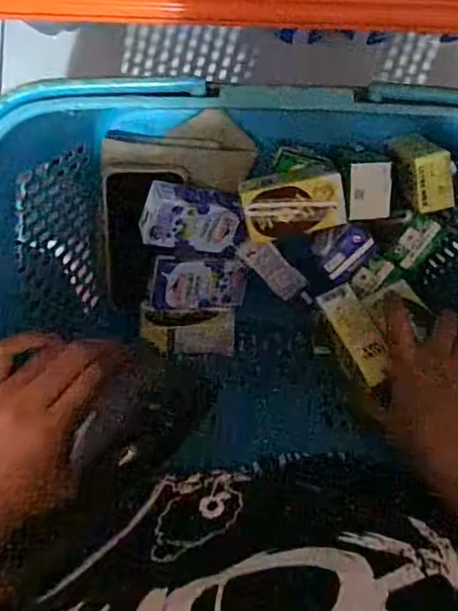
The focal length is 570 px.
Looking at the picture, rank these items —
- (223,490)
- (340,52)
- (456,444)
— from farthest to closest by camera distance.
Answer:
(340,52) → (456,444) → (223,490)

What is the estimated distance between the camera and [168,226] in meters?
0.491

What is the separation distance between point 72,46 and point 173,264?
0.221 m

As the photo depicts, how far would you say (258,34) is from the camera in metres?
0.495

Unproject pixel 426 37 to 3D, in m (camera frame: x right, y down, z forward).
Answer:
(0.191, -0.260, 0.497)

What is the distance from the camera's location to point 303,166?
19.42 inches

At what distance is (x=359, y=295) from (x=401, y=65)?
22.6 cm

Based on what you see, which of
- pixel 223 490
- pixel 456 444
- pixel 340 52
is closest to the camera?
pixel 223 490

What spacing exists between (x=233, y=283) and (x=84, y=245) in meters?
0.141

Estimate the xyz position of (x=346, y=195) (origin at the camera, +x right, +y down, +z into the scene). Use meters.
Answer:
(0.100, -0.096, 0.469)

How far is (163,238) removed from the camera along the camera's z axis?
49.6cm

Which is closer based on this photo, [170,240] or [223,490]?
[223,490]

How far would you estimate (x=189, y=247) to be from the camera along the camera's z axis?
515mm

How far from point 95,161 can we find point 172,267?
12.0cm

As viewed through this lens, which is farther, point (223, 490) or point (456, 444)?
point (456, 444)

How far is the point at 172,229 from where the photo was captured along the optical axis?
0.495 m

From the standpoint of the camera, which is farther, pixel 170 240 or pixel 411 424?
pixel 170 240

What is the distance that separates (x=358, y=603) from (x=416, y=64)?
1.488ft

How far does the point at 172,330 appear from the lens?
0.547 metres

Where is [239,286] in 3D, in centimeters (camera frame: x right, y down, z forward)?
(1.2, -2.2, 55.2)

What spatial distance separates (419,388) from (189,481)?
0.642 feet

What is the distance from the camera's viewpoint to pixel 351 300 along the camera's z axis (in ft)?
1.582

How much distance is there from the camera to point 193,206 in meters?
0.491
